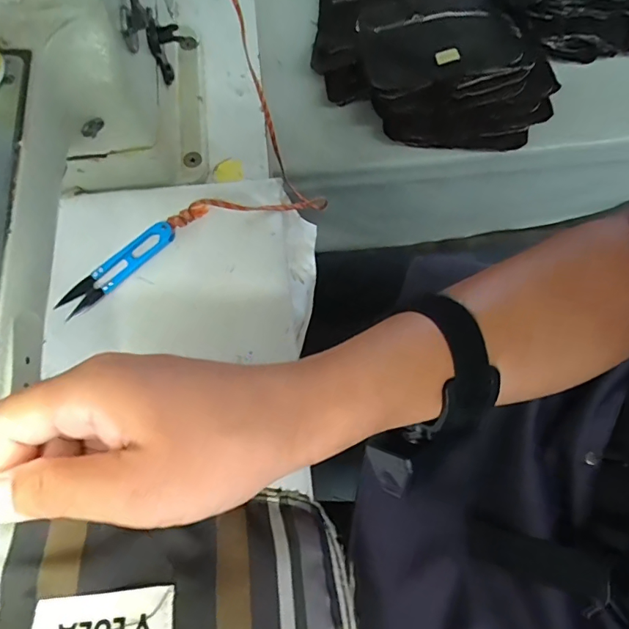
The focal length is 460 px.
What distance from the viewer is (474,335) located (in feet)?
0.75

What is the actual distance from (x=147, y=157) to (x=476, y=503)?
388mm

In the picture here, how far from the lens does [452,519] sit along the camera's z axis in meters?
0.39

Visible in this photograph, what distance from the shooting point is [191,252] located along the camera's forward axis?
350 millimetres

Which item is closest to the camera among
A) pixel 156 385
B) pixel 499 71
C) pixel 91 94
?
pixel 156 385

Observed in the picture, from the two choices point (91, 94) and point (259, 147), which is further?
point (259, 147)

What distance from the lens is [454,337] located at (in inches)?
9.16

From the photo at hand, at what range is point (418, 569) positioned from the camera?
0.39 metres

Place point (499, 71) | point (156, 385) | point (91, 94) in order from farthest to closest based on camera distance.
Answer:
point (499, 71) → point (91, 94) → point (156, 385)

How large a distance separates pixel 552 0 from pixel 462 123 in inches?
6.62

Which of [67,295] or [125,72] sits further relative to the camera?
[67,295]

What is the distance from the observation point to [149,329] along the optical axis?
0.34 m

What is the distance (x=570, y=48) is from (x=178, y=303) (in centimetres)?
63.3

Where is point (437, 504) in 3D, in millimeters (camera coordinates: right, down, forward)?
(108, 167, 397)

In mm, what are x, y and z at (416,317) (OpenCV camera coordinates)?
(50, 2, 226)

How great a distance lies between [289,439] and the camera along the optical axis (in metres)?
0.18

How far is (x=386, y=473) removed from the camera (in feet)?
0.85

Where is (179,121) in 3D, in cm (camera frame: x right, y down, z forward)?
(-11.6, -16.6, 39.5)

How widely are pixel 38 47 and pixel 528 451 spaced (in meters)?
0.43

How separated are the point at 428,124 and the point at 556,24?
7.70 inches

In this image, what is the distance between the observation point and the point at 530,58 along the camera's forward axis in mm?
608

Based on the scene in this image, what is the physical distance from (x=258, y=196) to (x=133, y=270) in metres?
0.11
